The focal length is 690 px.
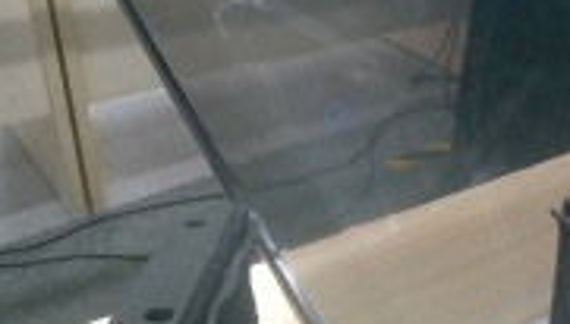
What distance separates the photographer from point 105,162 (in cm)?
161.4

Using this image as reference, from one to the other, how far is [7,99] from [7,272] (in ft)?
1.053

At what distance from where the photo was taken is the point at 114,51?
4.317 ft

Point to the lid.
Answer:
(489, 105)

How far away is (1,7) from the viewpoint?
115.7cm

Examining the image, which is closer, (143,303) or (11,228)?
(143,303)

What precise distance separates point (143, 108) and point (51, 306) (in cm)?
71.8

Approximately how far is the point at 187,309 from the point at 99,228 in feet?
4.556

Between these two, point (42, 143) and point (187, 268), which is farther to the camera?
point (42, 143)

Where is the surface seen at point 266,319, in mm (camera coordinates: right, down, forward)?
(-7, 60, 258)

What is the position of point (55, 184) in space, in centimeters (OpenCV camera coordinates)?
(-48.1, 4.9, 148.1)

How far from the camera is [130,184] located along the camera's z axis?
5.061 ft

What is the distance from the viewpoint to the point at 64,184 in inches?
55.85

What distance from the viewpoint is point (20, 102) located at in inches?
49.21

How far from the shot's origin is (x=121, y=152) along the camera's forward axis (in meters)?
1.650

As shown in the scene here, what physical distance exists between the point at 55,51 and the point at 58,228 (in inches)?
14.59

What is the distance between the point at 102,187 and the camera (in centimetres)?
152.7
